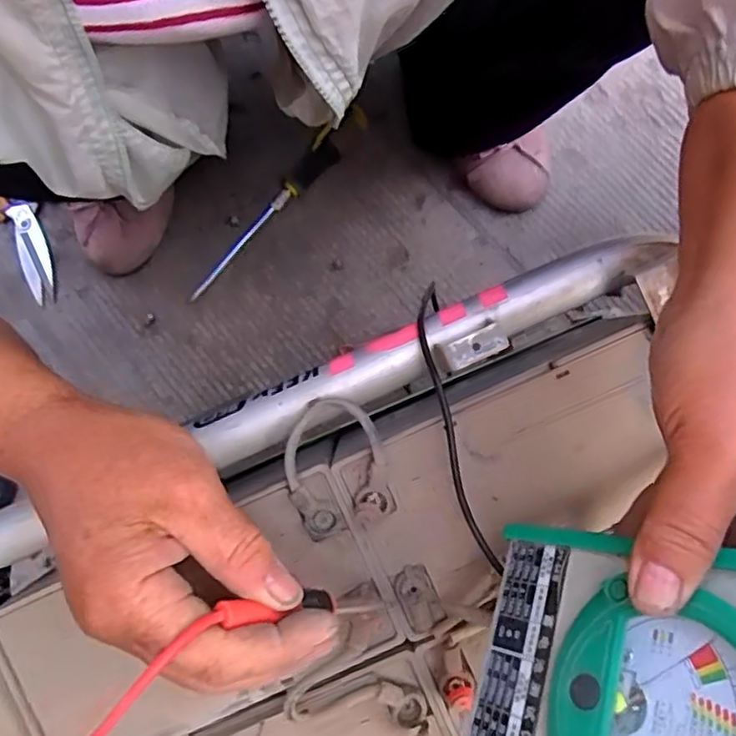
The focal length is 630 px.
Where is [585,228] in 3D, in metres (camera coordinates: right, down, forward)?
(0.218, -0.140, 0.635)

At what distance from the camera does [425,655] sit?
0.322 metres

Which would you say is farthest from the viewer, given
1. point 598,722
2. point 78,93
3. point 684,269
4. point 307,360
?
point 307,360

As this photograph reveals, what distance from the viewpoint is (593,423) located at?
315mm

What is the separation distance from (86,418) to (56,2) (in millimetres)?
168

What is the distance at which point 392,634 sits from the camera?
1.060 ft

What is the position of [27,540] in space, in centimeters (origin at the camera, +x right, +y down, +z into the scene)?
(-18.5, 9.3, 34.3)

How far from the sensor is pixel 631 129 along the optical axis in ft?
2.139

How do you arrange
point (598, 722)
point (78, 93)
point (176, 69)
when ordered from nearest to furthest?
point (598, 722) < point (78, 93) < point (176, 69)

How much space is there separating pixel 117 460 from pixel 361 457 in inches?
4.94

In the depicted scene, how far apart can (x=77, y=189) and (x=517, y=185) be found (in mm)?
413

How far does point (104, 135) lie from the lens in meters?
0.333

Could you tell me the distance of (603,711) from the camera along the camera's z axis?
8.13 inches

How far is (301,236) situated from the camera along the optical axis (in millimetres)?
640

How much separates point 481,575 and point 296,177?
0.450 meters

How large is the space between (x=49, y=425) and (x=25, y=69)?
0.158 metres

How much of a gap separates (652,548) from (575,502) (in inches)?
4.43

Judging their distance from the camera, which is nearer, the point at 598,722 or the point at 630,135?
the point at 598,722

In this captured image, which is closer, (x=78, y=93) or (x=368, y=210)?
(x=78, y=93)

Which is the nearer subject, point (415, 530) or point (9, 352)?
point (9, 352)

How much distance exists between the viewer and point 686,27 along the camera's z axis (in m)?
0.244

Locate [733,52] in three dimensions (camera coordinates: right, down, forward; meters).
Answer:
(0.133, -0.115, 0.232)

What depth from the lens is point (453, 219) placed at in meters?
0.642
